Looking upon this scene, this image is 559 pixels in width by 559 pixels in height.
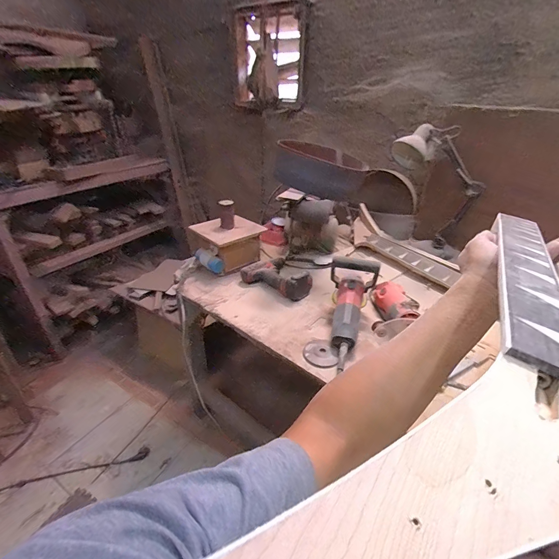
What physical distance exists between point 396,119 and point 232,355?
1277 mm

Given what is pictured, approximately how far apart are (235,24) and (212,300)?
52.54 inches

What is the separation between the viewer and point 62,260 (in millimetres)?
1583

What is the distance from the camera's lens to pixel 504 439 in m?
0.139

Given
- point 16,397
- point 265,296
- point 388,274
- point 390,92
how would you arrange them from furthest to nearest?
1. point 16,397
2. point 390,92
3. point 388,274
4. point 265,296

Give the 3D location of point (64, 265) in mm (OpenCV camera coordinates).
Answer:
(-1090, -68, 1594)

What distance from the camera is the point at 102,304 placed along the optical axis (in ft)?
5.782

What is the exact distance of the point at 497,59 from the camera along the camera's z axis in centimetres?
104.3

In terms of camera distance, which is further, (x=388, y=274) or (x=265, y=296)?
(x=388, y=274)

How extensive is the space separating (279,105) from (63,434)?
174.0 cm

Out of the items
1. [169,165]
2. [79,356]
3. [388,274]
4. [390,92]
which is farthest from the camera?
[169,165]

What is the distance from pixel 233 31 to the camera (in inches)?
57.45

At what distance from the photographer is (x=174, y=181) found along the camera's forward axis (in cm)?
189.8

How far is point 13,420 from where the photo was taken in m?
1.318

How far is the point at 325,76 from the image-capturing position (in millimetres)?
1324

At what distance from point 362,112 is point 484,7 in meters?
0.469

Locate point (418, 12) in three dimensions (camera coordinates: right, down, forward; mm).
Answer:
(483, -928, 1092)

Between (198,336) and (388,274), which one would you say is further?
(198,336)

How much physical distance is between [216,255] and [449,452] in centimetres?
96.0

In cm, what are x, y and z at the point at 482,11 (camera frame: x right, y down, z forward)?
(65.2, -86.3, 101.4)

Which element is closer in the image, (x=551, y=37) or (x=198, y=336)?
(x=551, y=37)

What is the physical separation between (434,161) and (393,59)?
45.7 cm

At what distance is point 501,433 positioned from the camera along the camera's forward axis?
141 mm
